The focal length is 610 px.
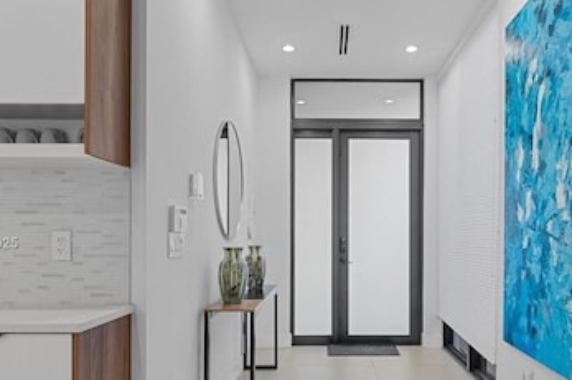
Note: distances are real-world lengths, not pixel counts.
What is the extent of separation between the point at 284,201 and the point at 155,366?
3682 millimetres

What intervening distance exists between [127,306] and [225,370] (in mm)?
2026

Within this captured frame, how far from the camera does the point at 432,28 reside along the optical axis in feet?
15.9

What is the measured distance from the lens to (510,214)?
3443mm

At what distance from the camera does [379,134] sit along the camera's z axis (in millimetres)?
6339

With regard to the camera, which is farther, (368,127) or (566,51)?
(368,127)

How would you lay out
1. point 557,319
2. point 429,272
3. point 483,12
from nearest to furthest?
1. point 557,319
2. point 483,12
3. point 429,272

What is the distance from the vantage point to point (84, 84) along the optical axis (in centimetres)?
225

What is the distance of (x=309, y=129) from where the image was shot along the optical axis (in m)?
6.39

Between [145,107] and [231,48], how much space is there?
91.1 inches

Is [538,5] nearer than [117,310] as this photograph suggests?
No

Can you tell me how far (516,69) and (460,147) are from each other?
5.41 ft

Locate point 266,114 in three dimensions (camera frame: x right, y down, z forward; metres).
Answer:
(-0.19, -0.77, 6.33)

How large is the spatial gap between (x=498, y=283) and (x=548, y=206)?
3.47 ft

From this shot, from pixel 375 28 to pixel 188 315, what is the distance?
2823 mm

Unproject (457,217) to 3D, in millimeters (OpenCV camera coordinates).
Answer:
(1465, 239, 5061)

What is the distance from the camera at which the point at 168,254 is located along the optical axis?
2860mm

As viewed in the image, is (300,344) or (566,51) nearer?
(566,51)

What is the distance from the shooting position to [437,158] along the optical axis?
20.2 feet

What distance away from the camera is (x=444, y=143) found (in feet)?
19.0

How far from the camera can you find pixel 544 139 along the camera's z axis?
2.89 metres

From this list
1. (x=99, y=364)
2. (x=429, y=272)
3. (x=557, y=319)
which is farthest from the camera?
(x=429, y=272)

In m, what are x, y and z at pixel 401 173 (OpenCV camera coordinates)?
(1.22, -0.17, 6.31)
